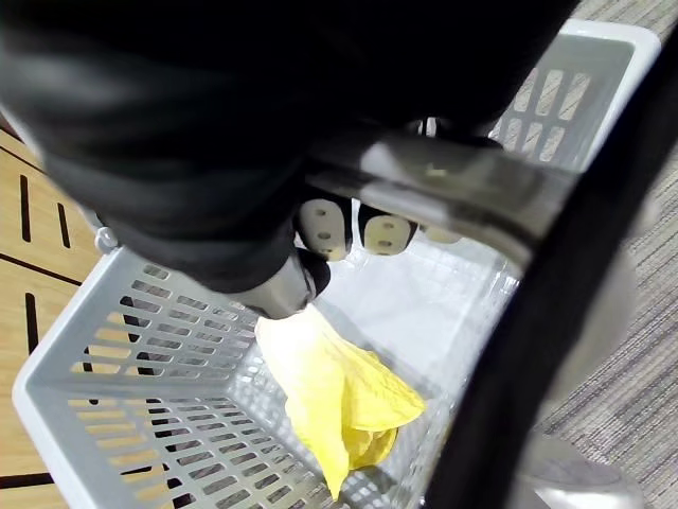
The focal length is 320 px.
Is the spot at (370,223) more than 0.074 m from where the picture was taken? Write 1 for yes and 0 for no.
1
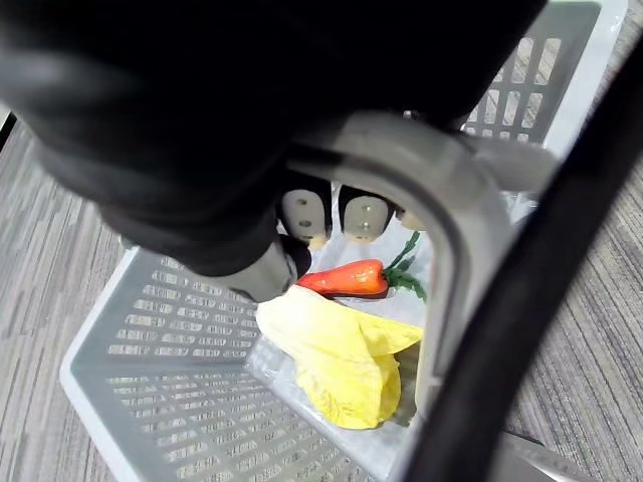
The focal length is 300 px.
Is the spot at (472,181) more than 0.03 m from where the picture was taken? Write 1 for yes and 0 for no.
1
